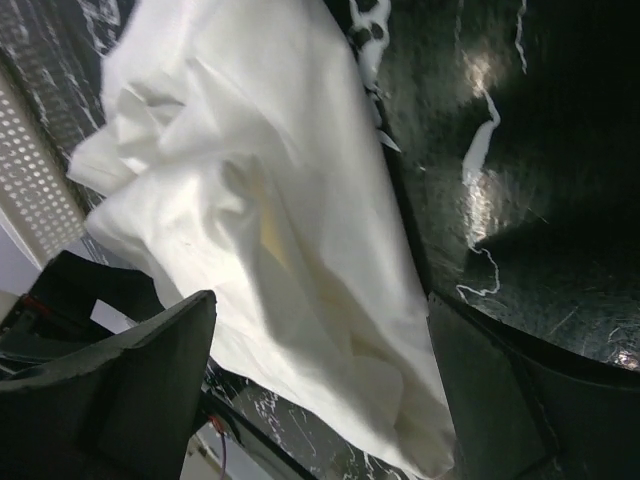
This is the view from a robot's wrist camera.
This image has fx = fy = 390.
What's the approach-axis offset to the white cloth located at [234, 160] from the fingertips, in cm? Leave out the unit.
4.4
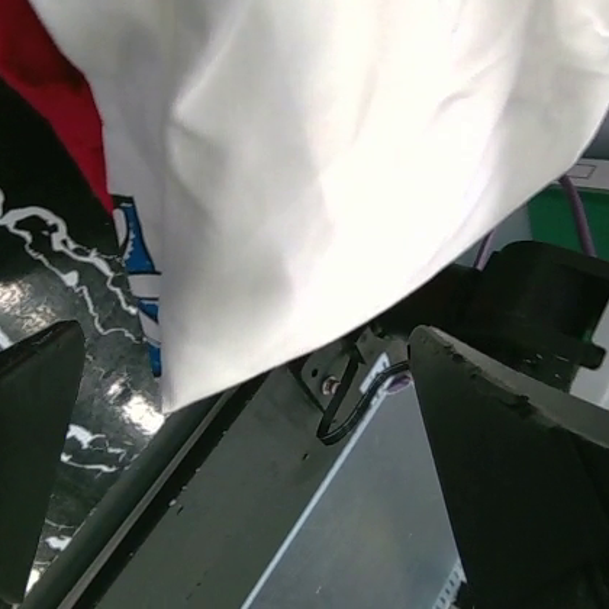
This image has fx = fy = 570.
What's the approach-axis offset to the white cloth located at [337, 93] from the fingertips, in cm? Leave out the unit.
3.6
